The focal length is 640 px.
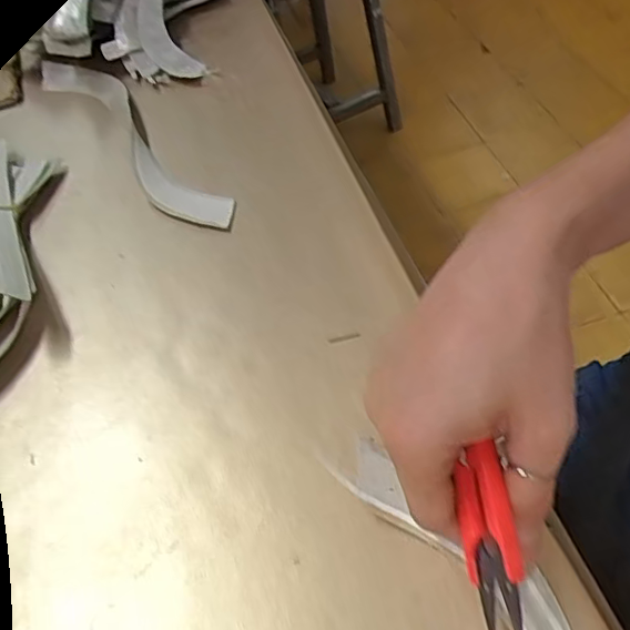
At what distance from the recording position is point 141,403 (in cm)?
32.4

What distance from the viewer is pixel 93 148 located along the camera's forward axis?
0.479 meters

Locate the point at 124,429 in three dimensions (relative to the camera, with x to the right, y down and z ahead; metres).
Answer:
(-0.093, 0.056, 0.315)

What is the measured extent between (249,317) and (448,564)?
162 mm

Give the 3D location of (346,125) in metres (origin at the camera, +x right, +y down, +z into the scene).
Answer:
(0.079, -0.473, 1.601)

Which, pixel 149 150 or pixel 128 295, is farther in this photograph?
pixel 149 150

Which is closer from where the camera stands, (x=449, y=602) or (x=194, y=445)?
(x=449, y=602)

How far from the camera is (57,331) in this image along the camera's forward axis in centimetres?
36.7

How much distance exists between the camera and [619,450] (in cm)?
35.2

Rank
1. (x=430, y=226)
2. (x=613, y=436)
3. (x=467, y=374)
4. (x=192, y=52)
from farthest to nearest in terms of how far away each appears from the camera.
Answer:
(x=430, y=226) → (x=192, y=52) → (x=613, y=436) → (x=467, y=374)

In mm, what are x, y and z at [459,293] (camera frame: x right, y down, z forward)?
(53, -8, 233)

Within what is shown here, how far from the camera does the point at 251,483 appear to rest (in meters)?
0.291

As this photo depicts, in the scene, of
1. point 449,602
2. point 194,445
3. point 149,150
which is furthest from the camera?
point 149,150

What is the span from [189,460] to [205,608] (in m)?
0.068

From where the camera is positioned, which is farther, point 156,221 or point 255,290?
point 156,221

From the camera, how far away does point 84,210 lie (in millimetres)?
432

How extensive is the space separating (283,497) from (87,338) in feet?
0.498

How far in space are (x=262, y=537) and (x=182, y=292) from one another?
0.155 m

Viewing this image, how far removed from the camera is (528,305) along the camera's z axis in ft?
0.716

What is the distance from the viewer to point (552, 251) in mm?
220

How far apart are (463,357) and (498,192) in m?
1.514

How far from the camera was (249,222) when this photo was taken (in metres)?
0.406

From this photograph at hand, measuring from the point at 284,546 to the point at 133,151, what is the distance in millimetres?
308
